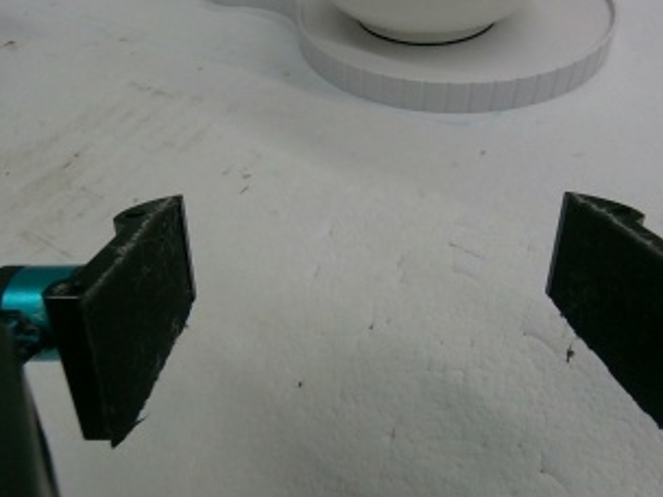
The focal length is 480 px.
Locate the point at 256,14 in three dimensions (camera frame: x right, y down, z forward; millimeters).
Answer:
(-47, -147, 297)

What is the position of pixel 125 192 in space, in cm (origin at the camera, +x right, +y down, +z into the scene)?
(-8.5, -2.3, 19.5)

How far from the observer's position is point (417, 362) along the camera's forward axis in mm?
137

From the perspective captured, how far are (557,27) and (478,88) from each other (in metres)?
0.07

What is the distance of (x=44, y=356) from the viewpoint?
0.08 m

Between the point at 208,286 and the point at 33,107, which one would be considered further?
the point at 33,107

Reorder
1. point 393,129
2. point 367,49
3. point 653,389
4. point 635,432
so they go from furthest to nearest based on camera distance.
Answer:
point 367,49 → point 393,129 → point 635,432 → point 653,389

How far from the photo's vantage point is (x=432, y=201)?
0.18 m

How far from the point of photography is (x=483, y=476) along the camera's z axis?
0.12 meters

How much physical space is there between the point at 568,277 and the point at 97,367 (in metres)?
0.09

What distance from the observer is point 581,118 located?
20.5cm

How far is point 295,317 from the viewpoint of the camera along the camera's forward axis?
0.15 meters

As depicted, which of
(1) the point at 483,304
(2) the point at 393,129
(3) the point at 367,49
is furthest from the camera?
(3) the point at 367,49

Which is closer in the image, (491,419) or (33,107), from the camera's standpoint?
(491,419)

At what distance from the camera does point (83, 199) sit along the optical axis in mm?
194

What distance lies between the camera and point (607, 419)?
0.12 m

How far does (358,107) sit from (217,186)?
0.08 metres

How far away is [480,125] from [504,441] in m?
0.14

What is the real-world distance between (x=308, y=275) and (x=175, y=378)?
2.06 inches

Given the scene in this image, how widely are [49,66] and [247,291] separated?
0.21 metres

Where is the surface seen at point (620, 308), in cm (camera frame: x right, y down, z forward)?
(5.1, 1.1, 8.4)

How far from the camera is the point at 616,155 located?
187 millimetres

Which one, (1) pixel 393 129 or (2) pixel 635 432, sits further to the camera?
(1) pixel 393 129
